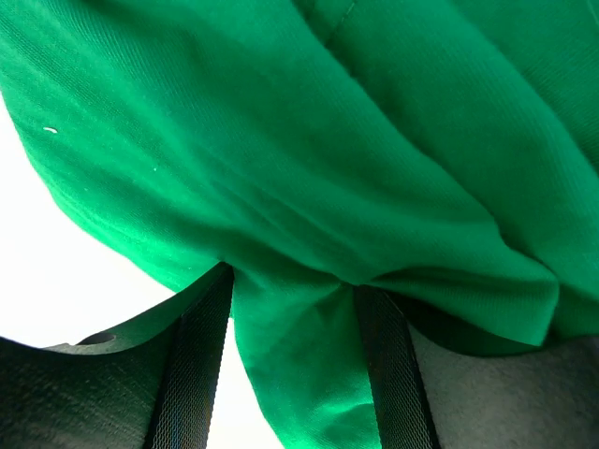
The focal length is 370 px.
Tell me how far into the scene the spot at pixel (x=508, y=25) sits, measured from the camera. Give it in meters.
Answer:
I'd estimate 0.079 meters.
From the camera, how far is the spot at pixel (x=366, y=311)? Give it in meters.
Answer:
That's 0.124 meters.
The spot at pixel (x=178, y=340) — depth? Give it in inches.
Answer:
Approximately 3.2 inches.
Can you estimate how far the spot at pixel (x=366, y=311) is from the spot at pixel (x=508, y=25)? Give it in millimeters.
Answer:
Estimated: 88 millimeters.
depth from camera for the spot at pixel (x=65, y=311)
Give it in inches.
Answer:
9.1 inches, roughly.
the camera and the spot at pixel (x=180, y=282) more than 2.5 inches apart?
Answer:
yes
